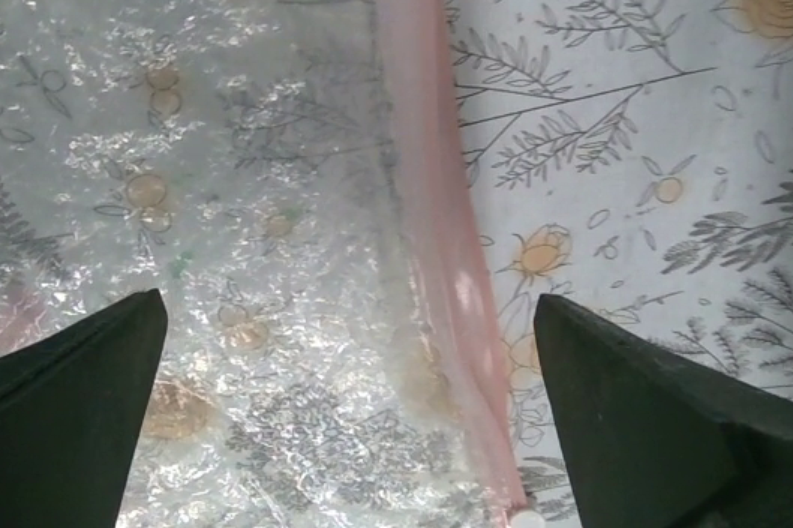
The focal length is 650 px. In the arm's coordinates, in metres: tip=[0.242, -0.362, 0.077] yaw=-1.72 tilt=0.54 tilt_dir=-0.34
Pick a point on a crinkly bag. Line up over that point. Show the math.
Crinkly bag: at (168, 189)
Spot straight below the gripper: (327, 214)
Error right in the picture ≈ -0.050 m
Error up in the picture ≈ 0.010 m
Picture right, in the arm's axes = (cos(yaw), sin(yaw)) = (cos(-1.72), sin(-1.72)) = (-0.149, -0.989)
Picture up, in the arm's axes = (-sin(yaw), cos(yaw)) = (0.989, -0.149)
Move = error right × picture right + error up × picture up = -0.050 × (-0.149, -0.989) + 0.010 × (0.989, -0.149) = (0.017, 0.048) m
Target = tip + move = (0.242, -0.362) + (0.017, 0.048) = (0.259, -0.314) m
Length of the move = √(0.017² + 0.048²) = 0.051 m
Already lined up (within 0.02 m)? 0.051 ≥ 0.02, so no
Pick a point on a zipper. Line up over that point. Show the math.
Zipper: at (435, 159)
Spot straight below the gripper: (327, 214)
Error right in the picture ≈ 0.035 m
Error up in the picture ≈ 0.018 m
Picture right, in the arm's axes = (cos(yaw), sin(yaw)) = (cos(-1.72), sin(-1.72)) = (-0.149, -0.989)
Picture up, in the arm's axes = (-sin(yaw), cos(yaw)) = (0.989, -0.149)
Move = error right × picture right + error up × picture up = 0.035 × (-0.149, -0.989) + 0.018 × (0.989, -0.149) = (0.013, -0.037) m
Target = tip + move = (0.242, -0.362) + (0.013, -0.037) = (0.255, -0.399) m
Length of the move = √(0.013² + (-0.037)²) = 0.039 m
Already lined up (within 0.02 m)? 0.039 ≥ 0.02, so no
